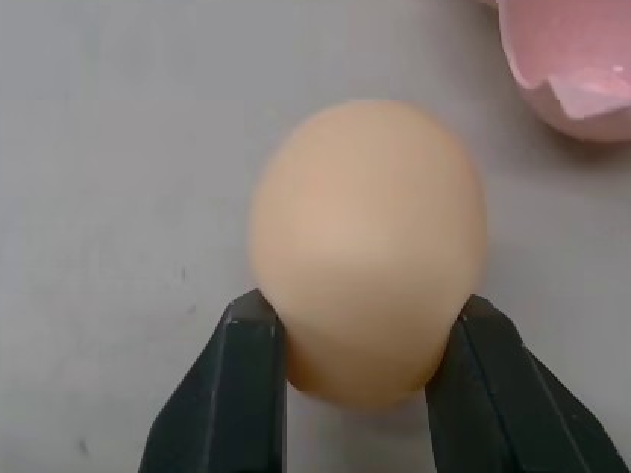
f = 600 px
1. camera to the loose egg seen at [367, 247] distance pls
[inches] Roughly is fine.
The distance from the camera to the loose egg seen at [367, 247] is 3 inches.
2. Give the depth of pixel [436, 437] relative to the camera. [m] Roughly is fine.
The z-distance from the camera to pixel [436, 437] is 0.09 meters.
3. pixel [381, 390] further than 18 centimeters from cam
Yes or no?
No
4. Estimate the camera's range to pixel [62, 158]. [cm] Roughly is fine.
Pixel [62, 158] is at a depth of 15 centimeters.
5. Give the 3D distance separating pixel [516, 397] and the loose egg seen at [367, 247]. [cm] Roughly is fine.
The estimated distance from the loose egg seen at [367, 247] to pixel [516, 397] is 3 centimeters.
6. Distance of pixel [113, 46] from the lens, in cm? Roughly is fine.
The range from the camera to pixel [113, 46] is 17 centimeters.
